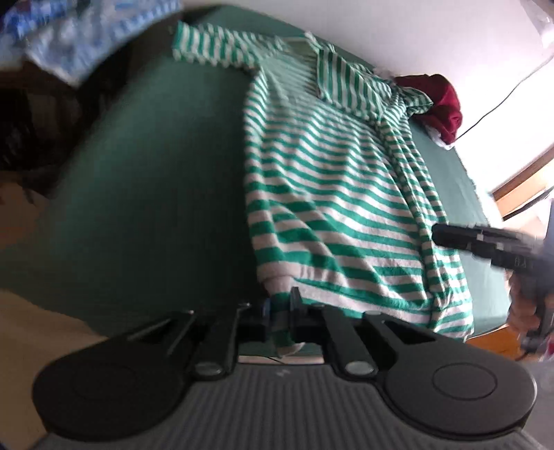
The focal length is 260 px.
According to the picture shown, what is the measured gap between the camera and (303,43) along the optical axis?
17.11 inches

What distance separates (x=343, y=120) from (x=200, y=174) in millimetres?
255

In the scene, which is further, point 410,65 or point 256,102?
point 410,65

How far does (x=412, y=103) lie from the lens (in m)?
0.513

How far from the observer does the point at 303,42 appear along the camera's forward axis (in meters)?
0.436

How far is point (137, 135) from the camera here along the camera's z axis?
201 millimetres

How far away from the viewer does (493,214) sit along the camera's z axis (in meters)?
0.942

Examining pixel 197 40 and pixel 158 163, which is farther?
pixel 197 40

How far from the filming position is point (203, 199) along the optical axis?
7.96 inches

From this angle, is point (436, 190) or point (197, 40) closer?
point (197, 40)

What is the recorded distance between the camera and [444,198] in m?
0.418

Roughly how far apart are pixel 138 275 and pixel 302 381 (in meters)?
0.141

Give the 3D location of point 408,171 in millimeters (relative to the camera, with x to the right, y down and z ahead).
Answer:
(195, -90, 378)

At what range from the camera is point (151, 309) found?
0.145 meters

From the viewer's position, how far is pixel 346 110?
391 mm

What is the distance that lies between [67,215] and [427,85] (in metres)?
0.756

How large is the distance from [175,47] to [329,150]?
0.268m

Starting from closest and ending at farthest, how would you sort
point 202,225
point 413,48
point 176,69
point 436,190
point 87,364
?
point 87,364 < point 202,225 < point 176,69 < point 436,190 < point 413,48

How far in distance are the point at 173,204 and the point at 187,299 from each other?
7.5 centimetres

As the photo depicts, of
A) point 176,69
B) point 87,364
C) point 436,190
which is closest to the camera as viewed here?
point 87,364

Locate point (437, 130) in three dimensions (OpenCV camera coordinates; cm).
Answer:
(39.2, -25.3, 55.8)

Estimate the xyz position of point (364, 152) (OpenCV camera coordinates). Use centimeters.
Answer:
(11.1, -10.8, 34.9)

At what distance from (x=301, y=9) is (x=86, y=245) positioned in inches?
31.35
